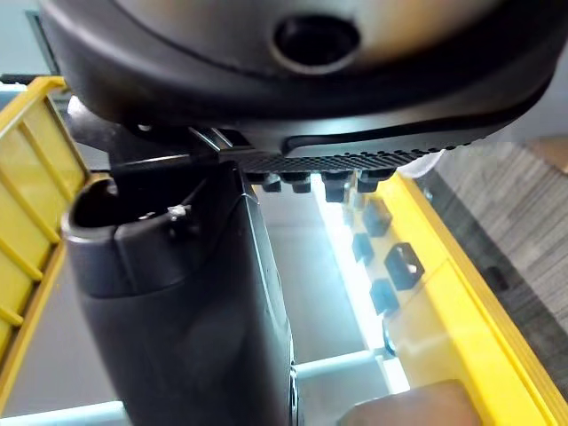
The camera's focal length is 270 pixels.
<question>What's the depth to point (239,158)? Use cm. A rough figure will do.</question>
<answer>Approx. 7 cm.</answer>
<question>Compute the depth of point (256,280) in camera coordinates. Use cm. A rough figure will do.</question>
<answer>Approx. 7 cm.</answer>
<question>How distant is point (247,102) from point (277,385)? Use cm. A rough figure will do.</question>
<answer>Approx. 8 cm.</answer>
<question>What's the spatial distance between point (245,195) and point (256,280)? Use cm. A rough figure will do.</question>
<answer>Approx. 2 cm.</answer>
<question>Compute the depth of point (277,385) in camera coordinates. Use cm. A rough figure will do.</question>
<answer>Approx. 8 cm.</answer>
<question>distance from camera to point (230,140)? Use cm. A rough figure will do.</question>
<answer>Approx. 7 cm.</answer>
<question>Report the depth value at point (245,195). Use cm. A rough figure will do.</question>
<answer>Approx. 7 cm.</answer>
<question>distance from camera to point (247,102)? Use cm. A rough figure will do.</question>
<answer>Approx. 5 cm.</answer>
